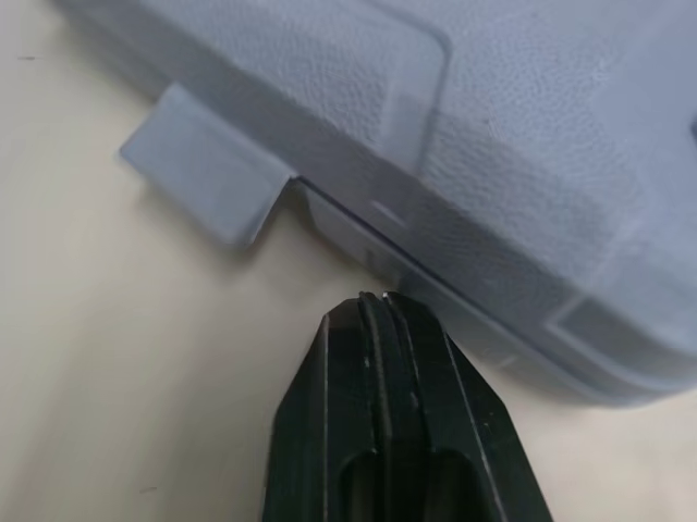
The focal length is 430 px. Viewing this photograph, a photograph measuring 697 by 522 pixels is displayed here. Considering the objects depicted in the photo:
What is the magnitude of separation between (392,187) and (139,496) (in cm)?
7.9

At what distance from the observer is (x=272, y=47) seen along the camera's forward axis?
73 millimetres

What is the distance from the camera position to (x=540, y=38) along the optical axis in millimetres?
69

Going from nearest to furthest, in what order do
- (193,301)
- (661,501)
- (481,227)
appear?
(481,227) → (661,501) → (193,301)

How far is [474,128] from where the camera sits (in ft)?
0.204

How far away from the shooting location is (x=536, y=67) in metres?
0.067

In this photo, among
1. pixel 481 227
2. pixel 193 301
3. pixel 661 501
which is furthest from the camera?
pixel 193 301

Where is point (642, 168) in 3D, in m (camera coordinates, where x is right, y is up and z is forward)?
(0.042, 0.014, 0.062)

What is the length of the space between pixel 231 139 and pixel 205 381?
0.053 meters

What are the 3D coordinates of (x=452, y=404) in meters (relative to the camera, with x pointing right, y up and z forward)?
(0.014, -0.020, 0.060)

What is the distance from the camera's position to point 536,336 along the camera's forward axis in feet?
0.234

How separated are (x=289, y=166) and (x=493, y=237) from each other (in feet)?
0.173

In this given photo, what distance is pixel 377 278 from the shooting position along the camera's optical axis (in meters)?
0.097

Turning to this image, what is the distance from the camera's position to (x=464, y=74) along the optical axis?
0.216ft

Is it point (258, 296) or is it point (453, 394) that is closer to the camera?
point (453, 394)

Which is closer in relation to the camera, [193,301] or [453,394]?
[453,394]

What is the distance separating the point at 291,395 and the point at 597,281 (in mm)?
45

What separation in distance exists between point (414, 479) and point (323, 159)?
5.3 cm

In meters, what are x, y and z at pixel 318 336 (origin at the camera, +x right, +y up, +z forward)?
(-0.005, -0.012, 0.072)

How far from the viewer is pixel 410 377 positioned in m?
0.063

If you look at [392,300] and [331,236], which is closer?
[392,300]

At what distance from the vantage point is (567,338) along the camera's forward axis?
66 mm

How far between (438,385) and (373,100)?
0.044 metres
